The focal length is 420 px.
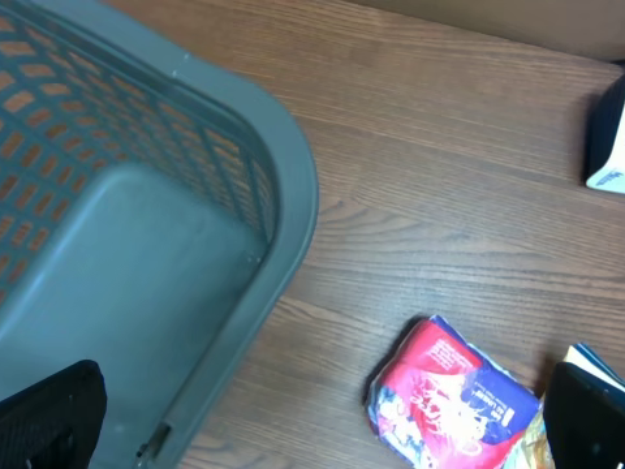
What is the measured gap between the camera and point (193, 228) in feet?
1.529

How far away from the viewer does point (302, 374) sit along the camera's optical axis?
1.495ft

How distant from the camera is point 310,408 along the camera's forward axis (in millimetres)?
449

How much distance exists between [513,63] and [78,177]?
52.0 centimetres

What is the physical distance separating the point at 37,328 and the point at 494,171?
21.04 inches

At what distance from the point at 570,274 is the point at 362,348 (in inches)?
9.71

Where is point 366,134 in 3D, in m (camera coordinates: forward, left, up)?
(0.504, -0.064, 0.119)

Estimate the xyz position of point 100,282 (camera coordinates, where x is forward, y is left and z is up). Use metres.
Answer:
(0.457, 0.228, -0.051)

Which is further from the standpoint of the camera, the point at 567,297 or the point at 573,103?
the point at 573,103

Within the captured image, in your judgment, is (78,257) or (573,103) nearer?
(78,257)

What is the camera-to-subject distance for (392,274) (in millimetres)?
472

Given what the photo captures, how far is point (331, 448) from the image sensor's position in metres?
0.440

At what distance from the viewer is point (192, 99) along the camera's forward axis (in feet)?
0.731

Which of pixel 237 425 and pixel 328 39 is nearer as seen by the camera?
pixel 237 425

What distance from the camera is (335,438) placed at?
44.2 centimetres

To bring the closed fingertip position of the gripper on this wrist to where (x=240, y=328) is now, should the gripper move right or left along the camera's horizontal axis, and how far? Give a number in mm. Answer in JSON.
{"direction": "left", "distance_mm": 32}

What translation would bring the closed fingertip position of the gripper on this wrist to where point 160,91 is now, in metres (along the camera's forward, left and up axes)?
(0.146, 0.086, 0.115)

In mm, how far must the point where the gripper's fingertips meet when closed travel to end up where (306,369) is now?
378

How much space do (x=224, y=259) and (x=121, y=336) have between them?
0.134m

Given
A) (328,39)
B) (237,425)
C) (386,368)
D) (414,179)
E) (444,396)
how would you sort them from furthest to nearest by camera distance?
(328,39), (414,179), (237,425), (386,368), (444,396)

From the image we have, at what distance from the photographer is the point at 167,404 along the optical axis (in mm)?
437

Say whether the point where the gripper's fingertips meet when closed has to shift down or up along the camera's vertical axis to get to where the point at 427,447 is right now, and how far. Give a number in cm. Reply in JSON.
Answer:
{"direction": "down", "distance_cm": 16.0}

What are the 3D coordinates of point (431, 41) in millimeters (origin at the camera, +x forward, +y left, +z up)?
(525, -149, 241)

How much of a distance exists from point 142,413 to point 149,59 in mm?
362

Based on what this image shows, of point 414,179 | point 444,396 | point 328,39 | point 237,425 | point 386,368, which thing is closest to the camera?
point 444,396

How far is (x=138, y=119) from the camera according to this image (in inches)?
12.63

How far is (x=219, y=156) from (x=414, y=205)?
266 mm
